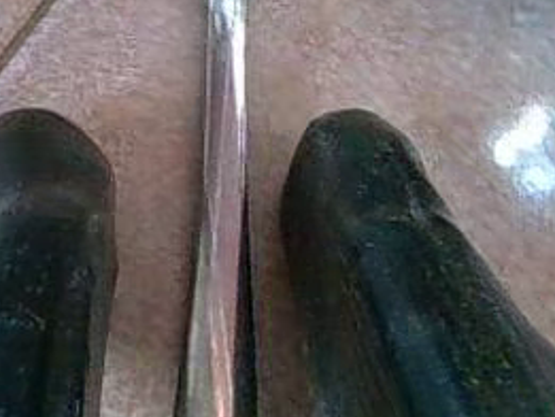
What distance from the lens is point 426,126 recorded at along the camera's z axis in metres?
0.12

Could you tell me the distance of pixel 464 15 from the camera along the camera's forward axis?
0.407ft

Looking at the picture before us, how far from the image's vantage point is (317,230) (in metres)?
0.09

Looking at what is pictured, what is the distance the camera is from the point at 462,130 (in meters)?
0.12

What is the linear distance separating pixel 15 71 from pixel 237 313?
0.04 meters

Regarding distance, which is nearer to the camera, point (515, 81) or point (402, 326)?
point (402, 326)

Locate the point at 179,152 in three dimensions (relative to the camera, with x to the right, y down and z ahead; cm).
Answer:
(-1.3, -0.7, 11.0)

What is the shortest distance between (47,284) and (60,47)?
0.05 m

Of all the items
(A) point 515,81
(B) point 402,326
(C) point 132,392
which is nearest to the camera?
(B) point 402,326

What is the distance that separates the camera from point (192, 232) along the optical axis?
0.11 m

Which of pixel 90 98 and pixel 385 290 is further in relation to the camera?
pixel 90 98

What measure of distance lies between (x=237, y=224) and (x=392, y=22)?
0.04 m

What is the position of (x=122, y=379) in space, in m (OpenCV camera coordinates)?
(-0.018, 0.020, 0.100)

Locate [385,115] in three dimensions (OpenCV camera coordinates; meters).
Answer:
(0.014, -0.012, 0.116)

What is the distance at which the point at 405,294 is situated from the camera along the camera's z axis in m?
0.07

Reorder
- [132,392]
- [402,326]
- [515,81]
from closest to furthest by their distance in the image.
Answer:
[402,326] → [132,392] → [515,81]

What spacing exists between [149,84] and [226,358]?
3.7 cm

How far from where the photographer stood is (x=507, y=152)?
11.7cm

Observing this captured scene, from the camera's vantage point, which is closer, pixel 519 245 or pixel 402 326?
pixel 402 326

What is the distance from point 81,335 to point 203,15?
0.06 metres

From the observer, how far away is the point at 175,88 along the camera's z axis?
113mm

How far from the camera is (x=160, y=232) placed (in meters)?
0.11

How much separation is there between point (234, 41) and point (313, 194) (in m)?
0.03
